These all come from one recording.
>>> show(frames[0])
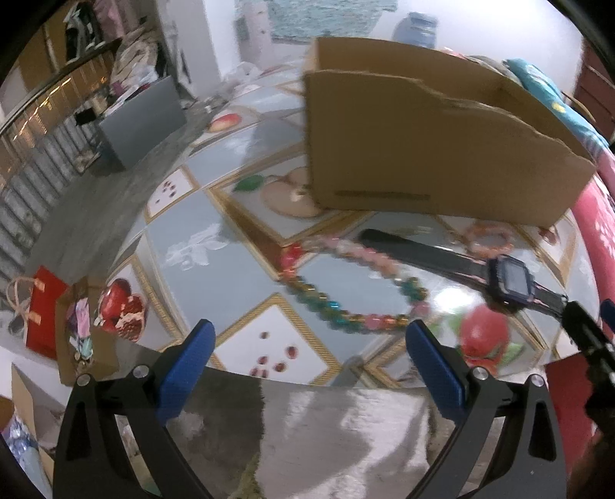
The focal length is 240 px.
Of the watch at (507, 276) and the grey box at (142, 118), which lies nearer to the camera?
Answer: watch
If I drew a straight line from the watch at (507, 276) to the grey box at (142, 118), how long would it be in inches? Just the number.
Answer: 64.0
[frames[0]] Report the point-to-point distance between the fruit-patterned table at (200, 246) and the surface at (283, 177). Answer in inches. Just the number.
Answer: 3.9
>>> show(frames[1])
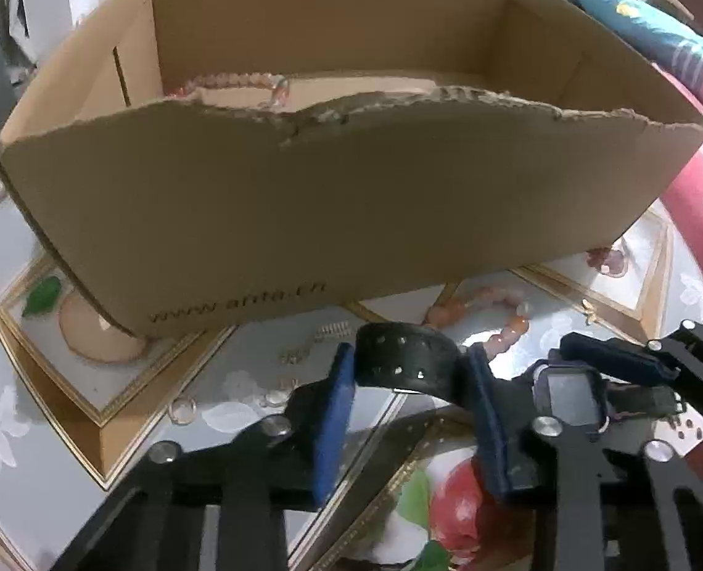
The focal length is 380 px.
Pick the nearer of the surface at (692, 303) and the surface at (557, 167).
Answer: surface at (557, 167)
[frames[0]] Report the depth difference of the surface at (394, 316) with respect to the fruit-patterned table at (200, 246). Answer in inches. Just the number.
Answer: -1.4
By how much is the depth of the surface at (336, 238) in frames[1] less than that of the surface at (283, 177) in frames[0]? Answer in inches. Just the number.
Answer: 3.5
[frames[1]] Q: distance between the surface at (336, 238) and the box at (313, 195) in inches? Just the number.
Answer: 1.0
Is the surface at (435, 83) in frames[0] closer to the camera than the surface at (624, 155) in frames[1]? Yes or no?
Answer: No.
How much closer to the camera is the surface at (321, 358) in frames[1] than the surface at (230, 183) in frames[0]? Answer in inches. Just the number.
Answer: 2.2
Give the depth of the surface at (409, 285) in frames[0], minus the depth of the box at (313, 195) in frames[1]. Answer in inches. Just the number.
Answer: 2.0
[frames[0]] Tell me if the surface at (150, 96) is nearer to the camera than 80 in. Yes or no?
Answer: Yes.
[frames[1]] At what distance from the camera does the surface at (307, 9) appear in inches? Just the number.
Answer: 8.8
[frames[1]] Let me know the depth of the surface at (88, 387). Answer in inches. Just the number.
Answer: 5.4
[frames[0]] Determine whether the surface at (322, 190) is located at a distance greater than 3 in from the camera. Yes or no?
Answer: Yes.
